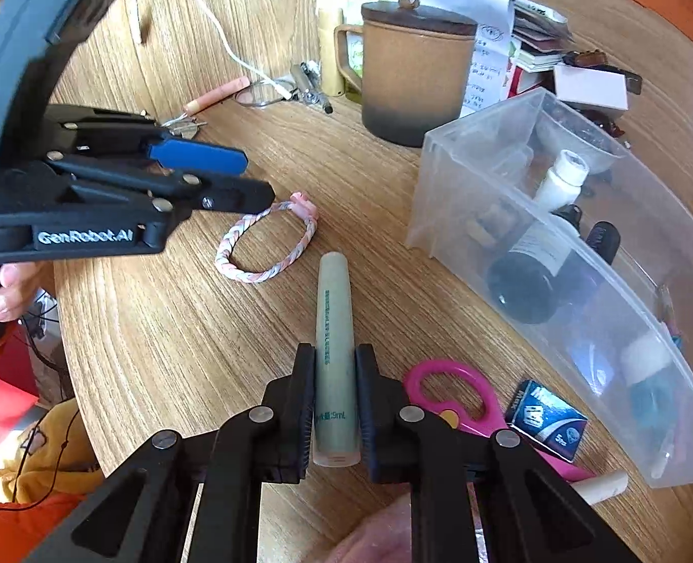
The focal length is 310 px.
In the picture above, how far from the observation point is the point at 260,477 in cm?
6.3

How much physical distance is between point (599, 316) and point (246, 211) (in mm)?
169

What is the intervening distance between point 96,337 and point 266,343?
114 mm

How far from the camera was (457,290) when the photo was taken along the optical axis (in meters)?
0.17

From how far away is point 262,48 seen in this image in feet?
0.94

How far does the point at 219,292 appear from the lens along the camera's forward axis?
0.548 ft

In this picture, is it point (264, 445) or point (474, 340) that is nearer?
point (264, 445)

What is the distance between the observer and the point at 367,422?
0.08m

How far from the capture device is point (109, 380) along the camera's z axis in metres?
0.13

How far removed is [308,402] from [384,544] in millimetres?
57

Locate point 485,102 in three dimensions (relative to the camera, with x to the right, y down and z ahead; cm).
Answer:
(13.1, -16.4, 23.5)

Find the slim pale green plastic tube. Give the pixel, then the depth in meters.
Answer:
(334, 346), 0.115 meters

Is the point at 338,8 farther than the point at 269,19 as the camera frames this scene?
No

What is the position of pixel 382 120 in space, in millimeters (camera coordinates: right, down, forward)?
(30, -129, 228)

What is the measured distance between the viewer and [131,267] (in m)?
0.17

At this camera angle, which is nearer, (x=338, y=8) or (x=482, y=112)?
(x=482, y=112)

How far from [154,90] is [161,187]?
257 millimetres

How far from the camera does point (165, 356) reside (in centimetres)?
14.4
